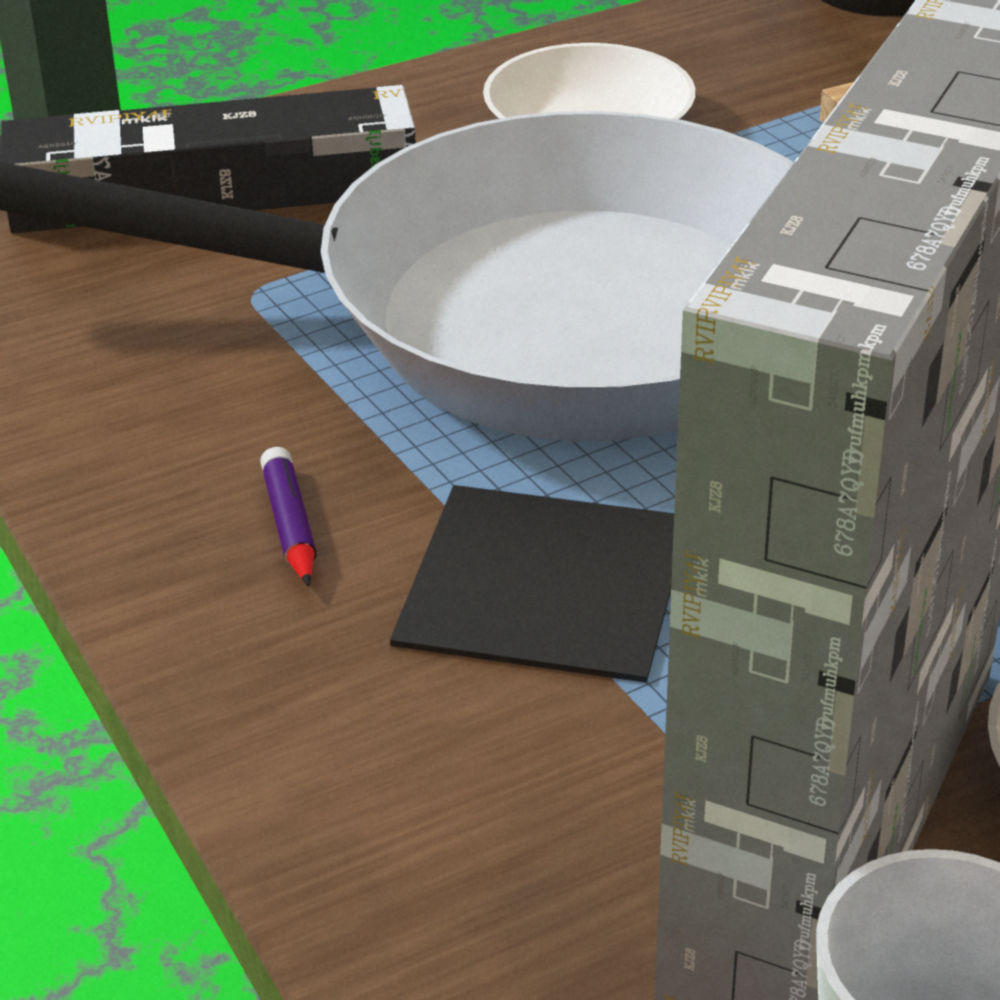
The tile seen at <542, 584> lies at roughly eighty-six centimetres from the camera.
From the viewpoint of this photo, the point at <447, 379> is ninety-two centimetres away.
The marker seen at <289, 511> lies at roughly eighty-eight centimetres from the camera.
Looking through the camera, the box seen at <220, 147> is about one hundred seven centimetres away.
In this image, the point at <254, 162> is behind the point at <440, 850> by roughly thirty-three centimetres.
